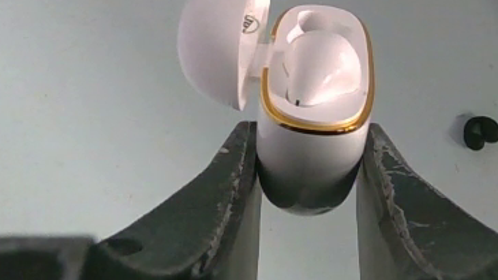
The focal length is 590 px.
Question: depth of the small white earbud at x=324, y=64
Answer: Maybe 111mm.

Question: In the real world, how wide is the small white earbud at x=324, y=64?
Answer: 15mm, roughly.

